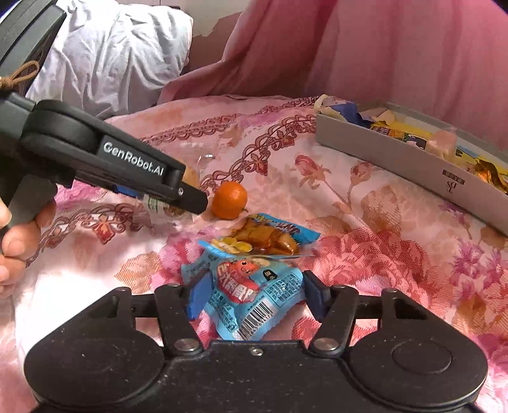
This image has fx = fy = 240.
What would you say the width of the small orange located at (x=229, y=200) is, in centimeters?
3.1 centimeters

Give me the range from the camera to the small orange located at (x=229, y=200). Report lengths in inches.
8.4 inches

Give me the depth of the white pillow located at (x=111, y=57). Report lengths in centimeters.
39.6 centimeters

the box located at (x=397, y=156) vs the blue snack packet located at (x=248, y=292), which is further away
the box

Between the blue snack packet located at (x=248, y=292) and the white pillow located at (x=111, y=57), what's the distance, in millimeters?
620 millimeters

